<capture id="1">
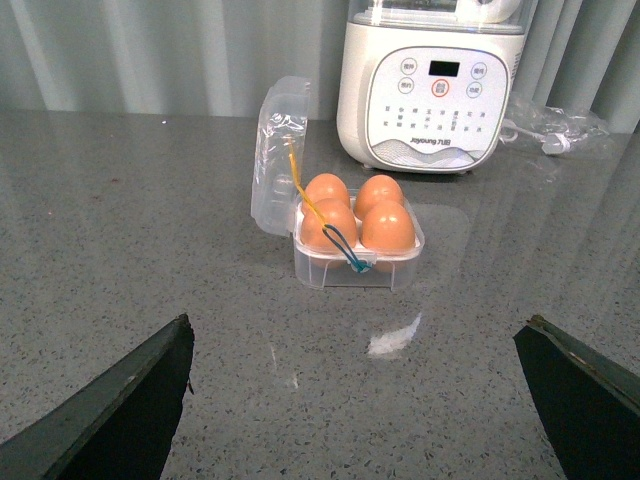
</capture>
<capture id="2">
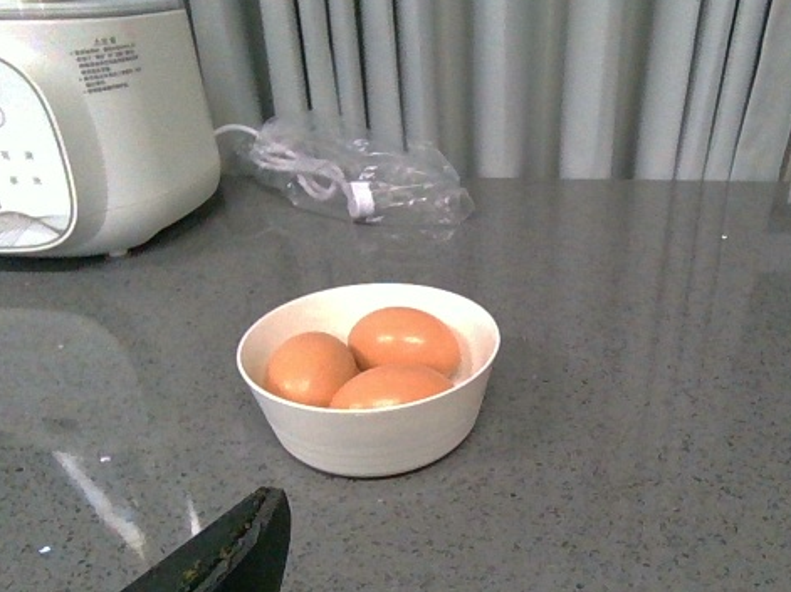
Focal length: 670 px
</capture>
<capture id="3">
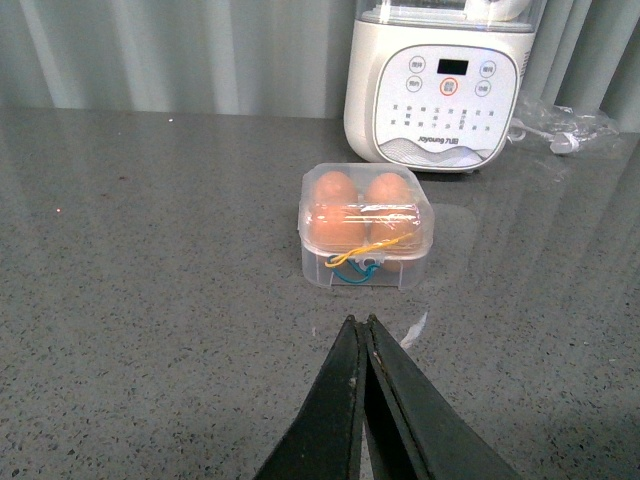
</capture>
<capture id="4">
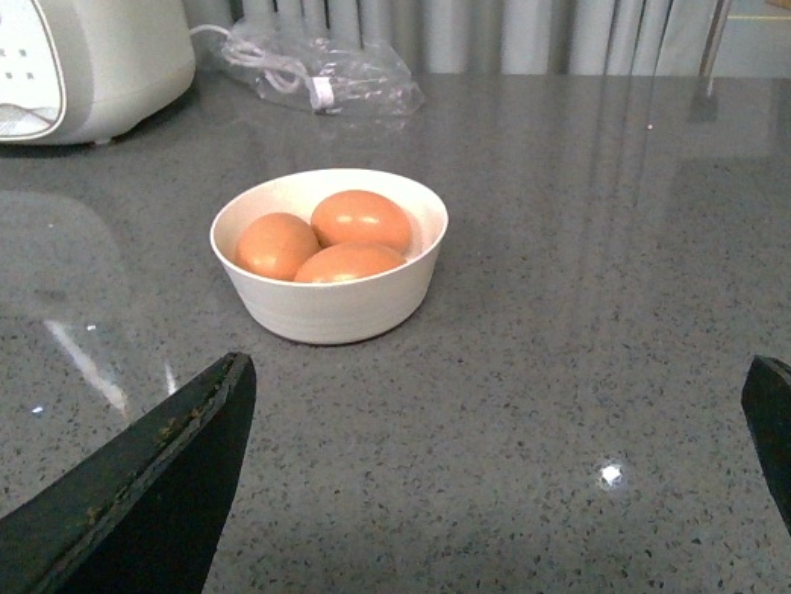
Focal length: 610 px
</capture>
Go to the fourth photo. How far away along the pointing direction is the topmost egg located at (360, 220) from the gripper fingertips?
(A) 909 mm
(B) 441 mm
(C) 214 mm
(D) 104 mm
(C)
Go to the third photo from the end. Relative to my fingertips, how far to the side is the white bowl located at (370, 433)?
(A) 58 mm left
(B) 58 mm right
(A)
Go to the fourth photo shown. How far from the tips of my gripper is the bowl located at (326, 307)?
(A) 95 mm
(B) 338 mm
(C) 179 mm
(C)
